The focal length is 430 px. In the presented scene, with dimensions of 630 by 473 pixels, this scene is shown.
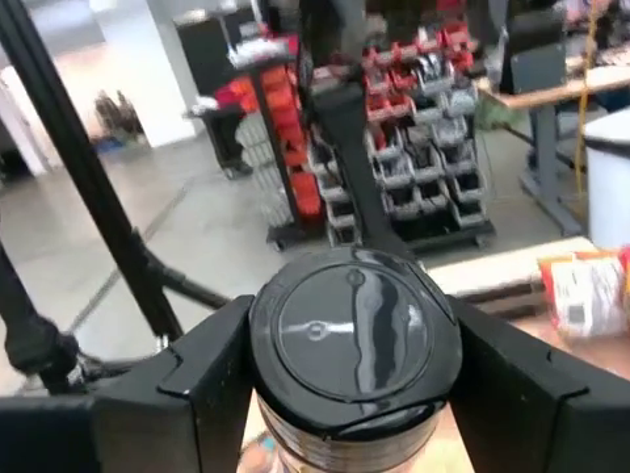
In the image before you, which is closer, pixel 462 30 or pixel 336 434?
pixel 336 434

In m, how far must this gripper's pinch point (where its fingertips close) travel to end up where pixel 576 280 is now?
0.561

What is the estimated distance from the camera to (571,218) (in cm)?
232.1

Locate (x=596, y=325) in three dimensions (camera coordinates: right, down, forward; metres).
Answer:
(0.373, 0.118, 0.569)

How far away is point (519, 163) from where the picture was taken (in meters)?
3.174

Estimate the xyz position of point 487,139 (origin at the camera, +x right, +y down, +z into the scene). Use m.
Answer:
(1.508, -0.846, 3.758)

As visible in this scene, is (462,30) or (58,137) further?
(462,30)

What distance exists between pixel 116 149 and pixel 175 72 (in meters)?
1.253

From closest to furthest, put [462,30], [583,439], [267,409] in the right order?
1. [583,439]
2. [267,409]
3. [462,30]

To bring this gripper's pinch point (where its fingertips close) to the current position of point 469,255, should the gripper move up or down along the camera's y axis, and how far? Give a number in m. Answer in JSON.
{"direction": "down", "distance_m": 0.083}

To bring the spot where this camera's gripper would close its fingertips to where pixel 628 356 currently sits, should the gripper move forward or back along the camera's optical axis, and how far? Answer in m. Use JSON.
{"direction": "forward", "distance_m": 0.449}

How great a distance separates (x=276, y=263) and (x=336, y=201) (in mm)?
665

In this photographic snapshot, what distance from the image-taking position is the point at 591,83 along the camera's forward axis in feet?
6.259

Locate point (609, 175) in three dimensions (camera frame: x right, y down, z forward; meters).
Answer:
(1.290, -0.268, 1.885)

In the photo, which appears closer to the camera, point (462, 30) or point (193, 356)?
point (193, 356)

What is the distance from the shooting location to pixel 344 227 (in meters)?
2.352

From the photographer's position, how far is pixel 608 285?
55.4 cm

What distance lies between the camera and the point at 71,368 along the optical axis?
744 mm

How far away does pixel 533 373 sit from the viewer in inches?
2.57

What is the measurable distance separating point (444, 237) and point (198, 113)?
298.2 cm

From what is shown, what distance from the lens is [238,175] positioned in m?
4.581

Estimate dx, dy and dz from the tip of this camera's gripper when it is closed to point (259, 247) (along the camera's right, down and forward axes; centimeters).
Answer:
(-40.9, 6.0, 290.6)

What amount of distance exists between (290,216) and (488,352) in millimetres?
2861

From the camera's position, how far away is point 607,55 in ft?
7.167

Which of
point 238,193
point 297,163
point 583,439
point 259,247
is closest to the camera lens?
point 583,439

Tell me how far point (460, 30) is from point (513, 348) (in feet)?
7.360

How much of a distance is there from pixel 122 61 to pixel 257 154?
10.235ft
